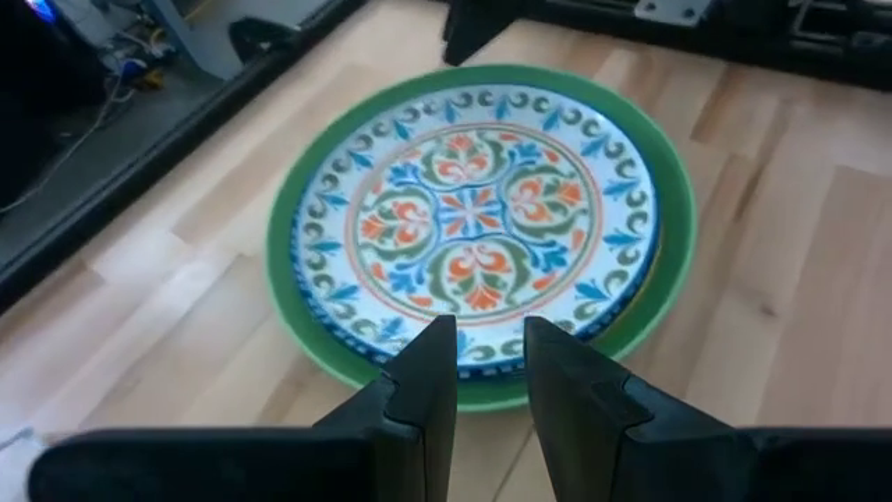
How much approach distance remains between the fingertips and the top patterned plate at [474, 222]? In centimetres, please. Only counting the approach direction, the top patterned plate is forward of the fingertip plane by 15.7 cm.
